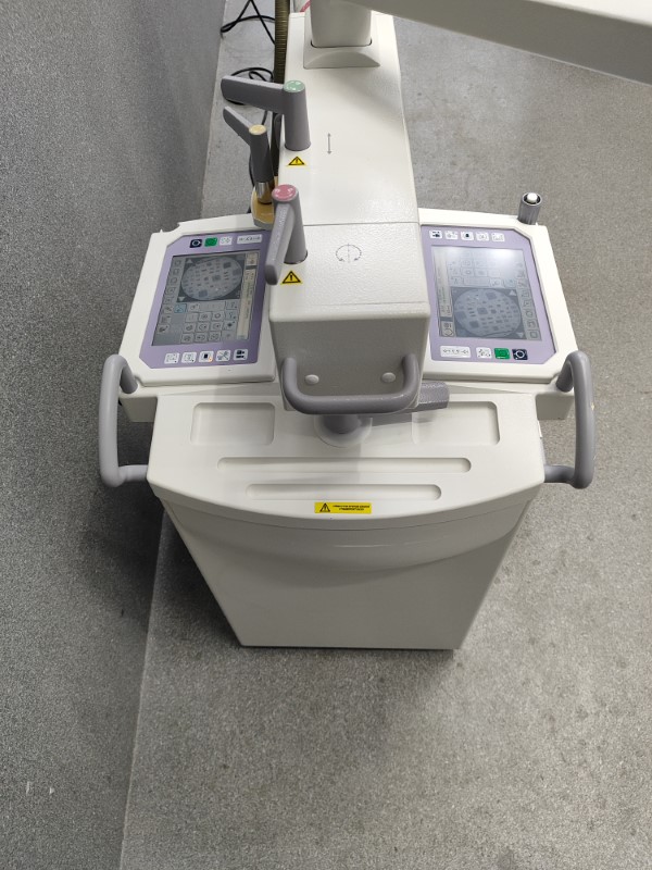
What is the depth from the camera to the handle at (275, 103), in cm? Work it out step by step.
Edge pixels: (222, 94), (306, 94)
Physical size across the line of sight ≈ 12.9 cm
Size in the image = 306 - 222 = 84 px
Focal length ≈ 600 px
Distance = focal length · physical size / size in the image = 600 · 12.9 / 84 = 92.1 cm
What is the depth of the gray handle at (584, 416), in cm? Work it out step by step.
Edge pixels: (582, 351), (566, 484)
Physical size across the line of sight ≈ 19.2 cm
Size in the image = √((582 - 566)² + (484 - 351)²) = 134 px
Distance = focal length · physical size / size in the image = 600 · 19.2 / 134 = 86.0 cm
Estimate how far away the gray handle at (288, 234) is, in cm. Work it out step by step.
Edge pixels: (286, 184), (275, 285)
Physical size across the line of sight ≈ 12.3 cm
Size in the image = √((286 - 275)² + (285 - 184)²) = 102 px
Distance = focal length · physical size / size in the image = 600 · 12.3 / 102 = 72.4 cm
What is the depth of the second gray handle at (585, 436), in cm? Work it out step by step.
Edge pixels: (584, 353), (567, 484)
Physical size across the line of sight ≈ 19.0 cm
Size in the image = √((584 - 567)² + (484 - 353)²) = 132 px
Distance = focal length · physical size / size in the image = 600 · 19.0 / 132 = 86.4 cm
